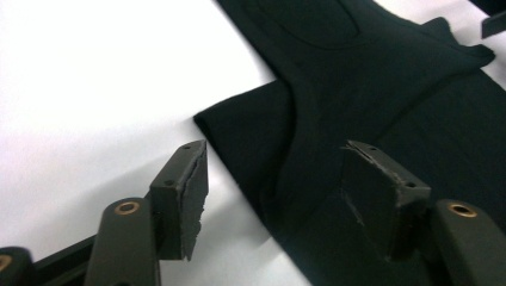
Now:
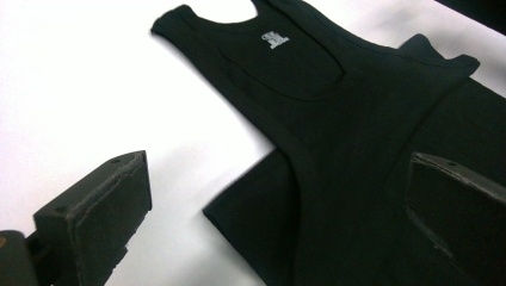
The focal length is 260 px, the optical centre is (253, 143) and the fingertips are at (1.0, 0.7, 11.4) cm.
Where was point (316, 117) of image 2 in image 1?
[325, 61]
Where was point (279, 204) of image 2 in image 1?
[274, 125]
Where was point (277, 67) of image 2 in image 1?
[294, 12]
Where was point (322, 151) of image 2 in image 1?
[325, 91]
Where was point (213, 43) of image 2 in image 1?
out of view
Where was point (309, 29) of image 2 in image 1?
out of view
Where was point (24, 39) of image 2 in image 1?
out of view
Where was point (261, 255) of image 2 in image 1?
[246, 167]
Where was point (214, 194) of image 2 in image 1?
[209, 105]
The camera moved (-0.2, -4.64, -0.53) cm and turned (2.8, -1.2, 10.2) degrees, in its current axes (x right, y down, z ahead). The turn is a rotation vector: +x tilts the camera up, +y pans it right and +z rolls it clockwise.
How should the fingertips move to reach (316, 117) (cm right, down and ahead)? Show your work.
Match in image 1: (325, 61)
Lens distortion: small
Without the rotation = (325, 61) rotated by (-2.8, 1.2, -10.2) degrees = (315, 63)
Shift in y = 63 − 117 = -54 px
Pixels from centre = 63 − 143 = -80 px
Depth = (focal length × move down − pixels from centre × move ahead) / shift = (260 × (-4.64) − (-80) × (-0.53)) / (-54) = (-1206.4 − 42.4) / (-54) = -1248.8 / (-54) = 23.1 cm
Right of the camera = (x − centre x) × depth / focal length = (316 − 253) × 23.1 / 260 = 5.6 cm
Down from the camera = (y − centre y) × depth / focal length = (117 − 143) × 23.1 / 260 = -2.3 cm
Offset = (right, down, depth) − fingertips = (5.6, -2.3, 23.1) − (1.0, 0.7, 11.4) = (4.6, -3.0, 11.7) cm
Would the fingertips close on that exact spot? no
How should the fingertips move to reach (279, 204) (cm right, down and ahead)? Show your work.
Match in image 1: (274, 125)
Lens distortion: small
Without the rotation = (274, 125) rotated by (-2.8, 1.2, -10.2) degrees = (277, 134)
Shift in y = 134 − 204 = -70 px
Pixels from centre = 134 − 143 = -9 px
Depth = (focal length × move down − pixels from centre × move ahead) / shift = (260 × (-4.64) − (-9) × (-0.53)) / (-70) = (-1206.4 − 4.77) / (-70) = -1211.17 / (-70) = 17.3 cm
Right of the camera = (x − centre x) × depth / focal length = (279 − 253) × 17.3 / 260 = 1.7 cm
Down from the camera = (y − centre y) × depth / focal length = (204 − 143) × 17.3 / 260 = 4.1 cm
Offset = (right, down, depth) − fingertips = (1.7, 4.1, 17.3) − (1.0, 0.7, 11.4) = (0.7, 3.4, 5.9) cm
Would the fingertips close on that exact spot? no
